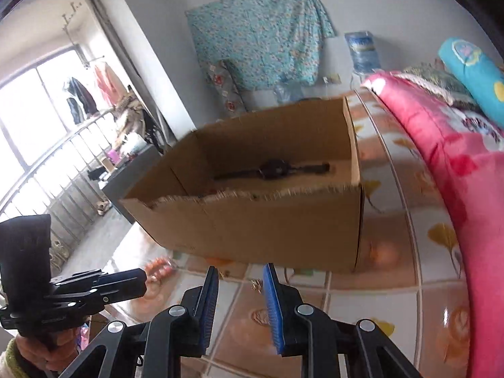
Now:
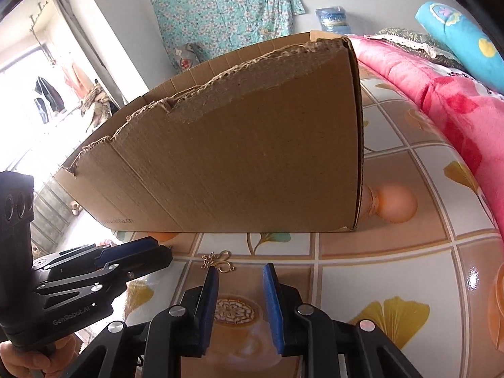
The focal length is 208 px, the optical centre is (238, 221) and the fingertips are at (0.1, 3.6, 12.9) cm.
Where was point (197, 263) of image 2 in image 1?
[248, 285]
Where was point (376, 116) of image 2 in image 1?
[388, 176]
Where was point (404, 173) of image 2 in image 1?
[396, 232]
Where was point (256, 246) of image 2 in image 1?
[290, 277]
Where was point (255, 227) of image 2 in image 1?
[290, 265]
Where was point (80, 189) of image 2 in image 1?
[151, 218]
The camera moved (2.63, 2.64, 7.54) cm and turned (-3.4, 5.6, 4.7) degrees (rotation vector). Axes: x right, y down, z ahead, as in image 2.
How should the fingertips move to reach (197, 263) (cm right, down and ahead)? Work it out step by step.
Same point in image 1: (248, 285)
Lens distortion: small
With the camera's turn undone = (248, 285) rotated by (3.4, -5.6, -4.7) degrees = (232, 271)
Shift in x = 232 − 197 = 35 px
Pixels from centre = 232 − 238 = -6 px
Depth = (focal length × move right − pixels from centre × move ahead) / shift = (208 × 2.63 − (-6) × 7.54) / 35 = (547.04 − (-45.24)) / 35 = 592.28 / 35 = 16.9 cm
Right of the camera = (x − centre x) × depth / focal length = (197 − 238) × 16.9 / 208 = -3.3 cm
Down from the camera = (y − centre y) × depth / focal length = (263 − 221) × 16.9 / 208 = 3.4 cm
From the fingertips = (right, down, depth) − fingertips = (-3.3, 3.4, 16.9) − (0.1, 3.6, 12.9) = (-3.4, -0.2, 4.0) cm
Would closing now pinch that exact spot? no
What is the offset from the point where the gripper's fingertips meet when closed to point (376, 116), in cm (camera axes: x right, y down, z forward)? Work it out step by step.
Same point in image 1: (388, 176)
Lens distortion: too large to triangulate
Depth ≈ 17.8 cm
Right of the camera ≈ 15.9 cm
Down from the camera ≈ -12.2 cm
From the fingertips = (right, down, depth) − fingertips = (15.9, -12.2, 17.8) − (0.1, 3.6, 12.9) = (15.8, -15.8, 4.9) cm
Would closing now pinch that exact spot? no
